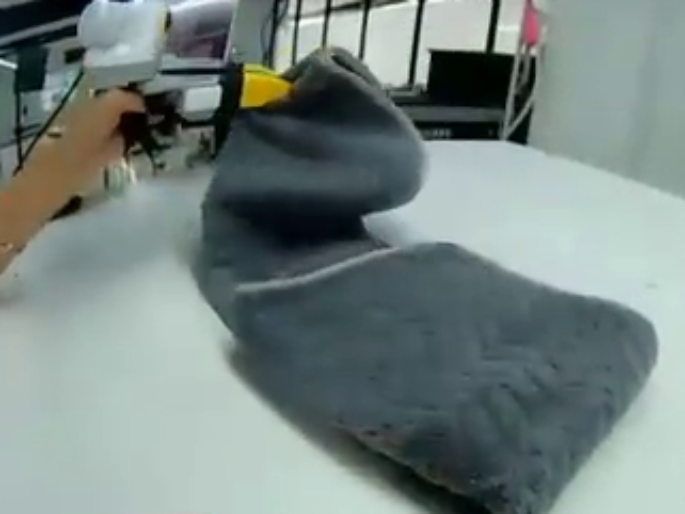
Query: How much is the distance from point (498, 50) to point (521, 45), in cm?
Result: about 124.2 cm
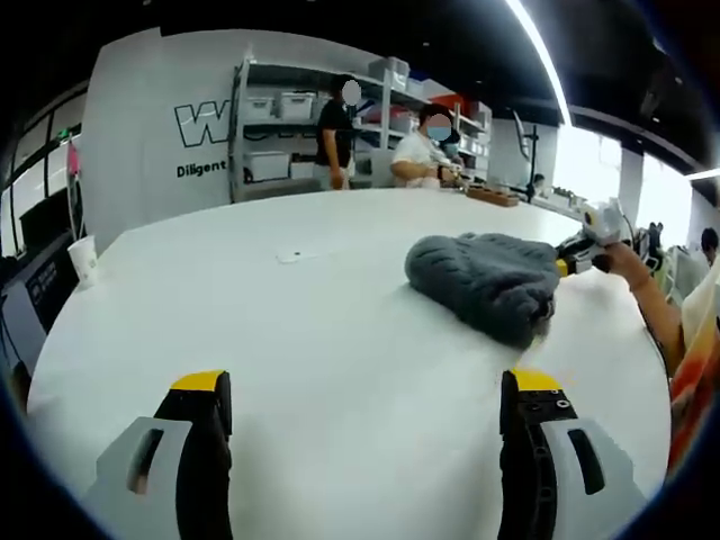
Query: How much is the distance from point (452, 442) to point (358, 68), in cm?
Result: about 355.1 cm
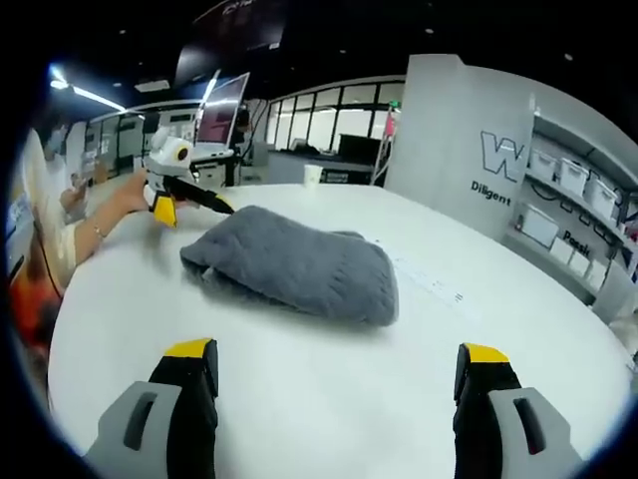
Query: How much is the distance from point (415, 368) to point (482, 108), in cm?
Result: about 283.4 cm
